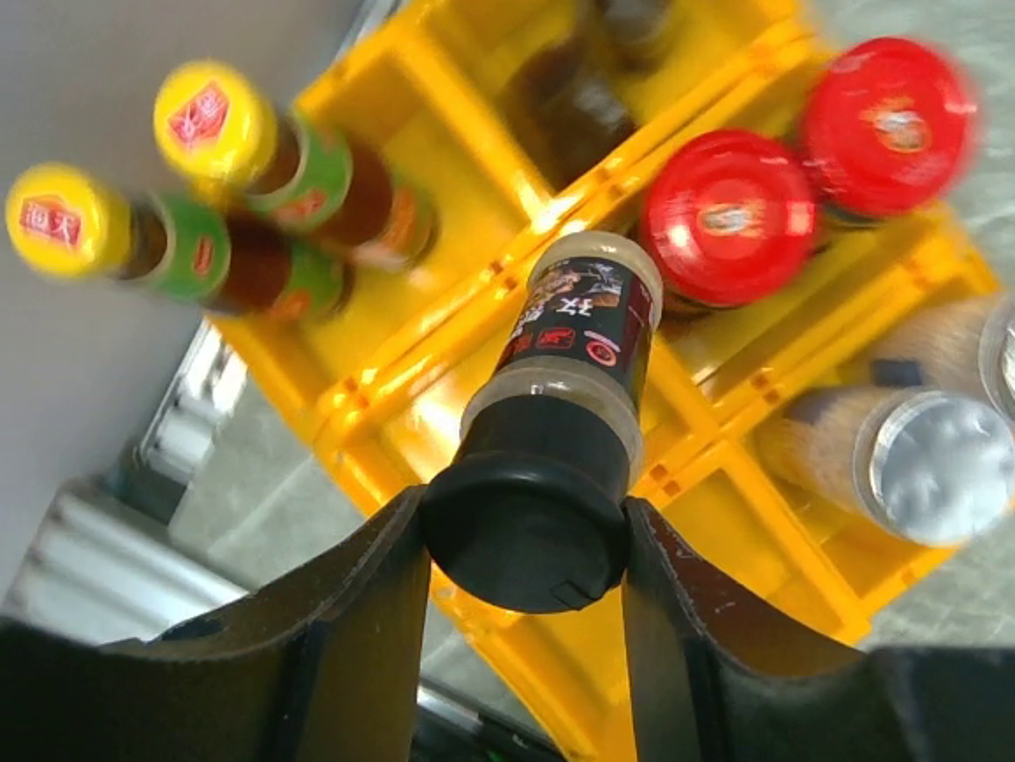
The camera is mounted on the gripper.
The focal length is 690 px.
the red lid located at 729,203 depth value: 0.257 meters
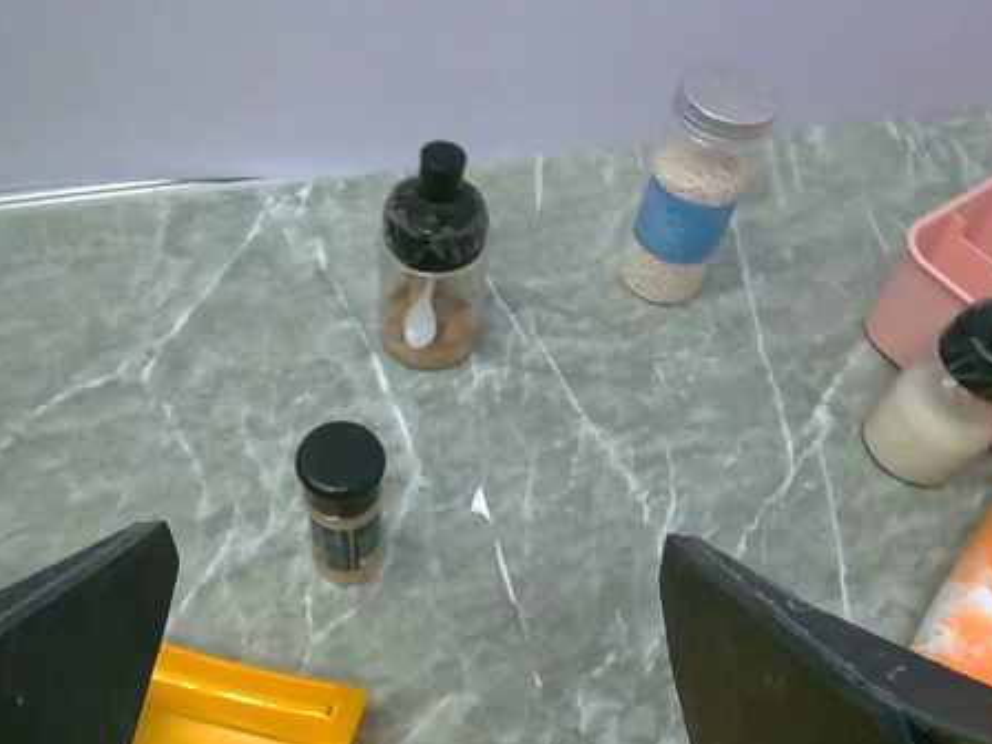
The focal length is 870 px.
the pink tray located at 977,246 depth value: 0.584 meters
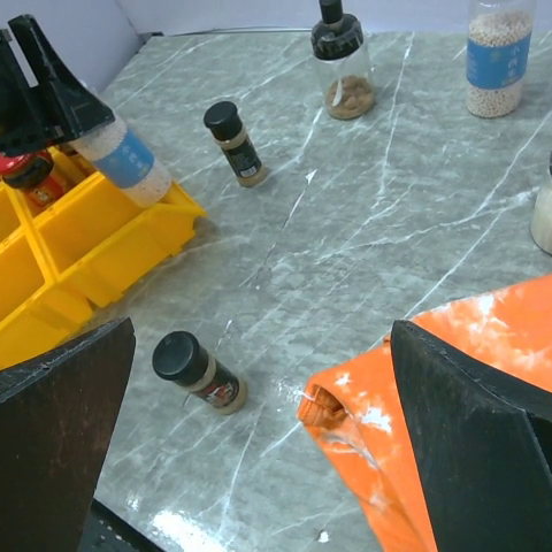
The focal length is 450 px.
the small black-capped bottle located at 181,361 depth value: 0.347 meters
